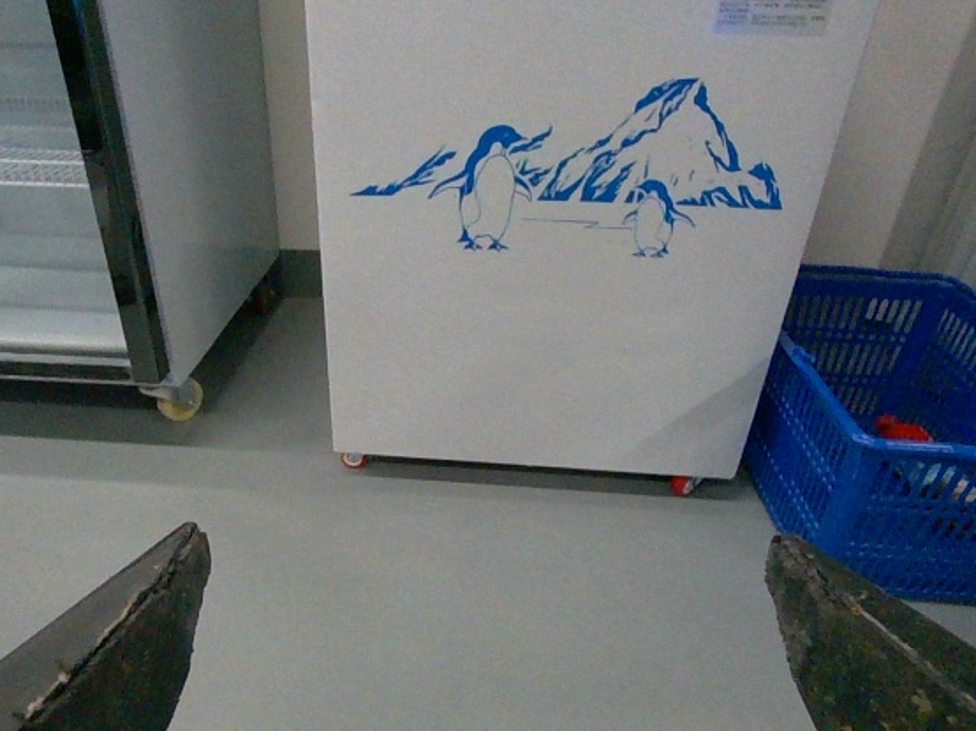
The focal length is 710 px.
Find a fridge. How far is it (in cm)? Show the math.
Pixel: (571, 168)
Opposite edges: (319, 225), (809, 225)
Span in pixels = 809 - 319 = 490 px
Physical span ≈ 49.7 cm
Distance = focal length · physical span / span in pixels = 710 · 49.7 / 490 = 72.0 cm
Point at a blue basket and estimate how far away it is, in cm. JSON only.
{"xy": [876, 342], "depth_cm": 96.3}
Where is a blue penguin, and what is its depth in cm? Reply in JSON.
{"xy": [488, 184], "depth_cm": 70.5}
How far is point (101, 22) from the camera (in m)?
0.690
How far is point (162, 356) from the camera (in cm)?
85.2
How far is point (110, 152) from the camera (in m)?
0.742
